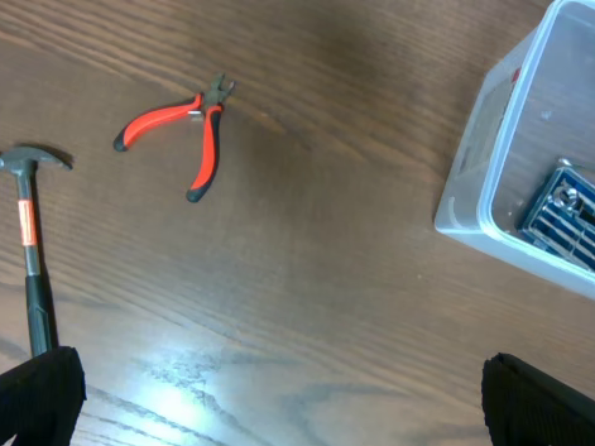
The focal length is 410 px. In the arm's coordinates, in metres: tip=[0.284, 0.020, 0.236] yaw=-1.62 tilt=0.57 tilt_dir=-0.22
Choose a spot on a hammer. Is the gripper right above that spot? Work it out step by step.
Hammer: pixel (17, 162)
Spot straight below the gripper: (248, 298)
Error right in the image ≈ -0.184 m
Error up in the image ≈ 0.105 m
Image right, in the arm's axes = (cos(yaw), sin(yaw)) = (cos(-1.62), sin(-1.62)) = (-0.049, -0.999)
Image up, in the arm's axes = (-sin(yaw), cos(yaw)) = (0.999, -0.049)
Move = error right * image right + error up * image up = -0.184 * (-0.049, -0.999) + 0.105 * (0.999, -0.049) = (0.114, 0.179) m
Target = tip + move = (0.284, 0.020) + (0.114, 0.179) = (0.398, 0.199) m
Distance to move = sqrt(0.114^2 + 0.179^2) = 0.212 m
Lined up (within 0.02 m)? 0.212 >= 0.02, so no
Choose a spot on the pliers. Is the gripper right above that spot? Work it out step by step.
Pliers: pixel (204, 105)
Spot straight below the gripper: (248, 298)
Error right in the image ≈ -0.041 m
Error up in the image ≈ 0.161 m
Image right, in the arm's axes = (cos(yaw), sin(yaw)) = (cos(-1.62), sin(-1.62)) = (-0.049, -0.999)
Image up, in the arm's axes = (-sin(yaw), cos(yaw)) = (0.999, -0.049)
Move = error right * image right + error up * image up = -0.041 * (-0.049, -0.999) + 0.161 * (0.999, -0.049) = (0.163, 0.033) m
Target = tip + move = (0.284, 0.020) + (0.163, 0.033) = (0.447, 0.053) m
Distance to move = sqrt(0.163^2 + 0.033^2) = 0.166 m
Lined up (within 0.02 m)? 0.166 >= 0.02, so no
